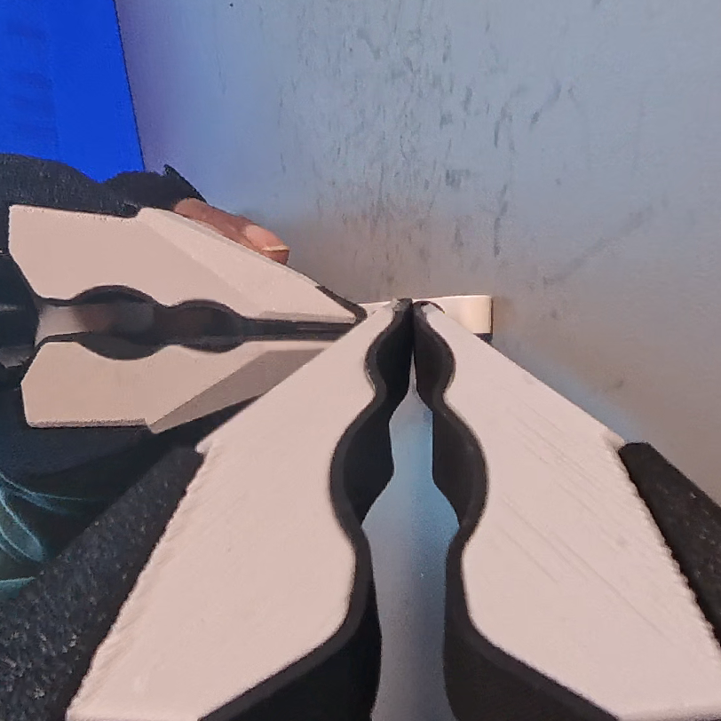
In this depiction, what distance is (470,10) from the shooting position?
6.17 inches

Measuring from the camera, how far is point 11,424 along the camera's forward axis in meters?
0.22

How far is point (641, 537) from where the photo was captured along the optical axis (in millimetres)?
80

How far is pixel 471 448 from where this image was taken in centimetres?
9.6

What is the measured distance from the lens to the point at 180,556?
81 mm

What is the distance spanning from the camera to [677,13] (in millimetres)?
108
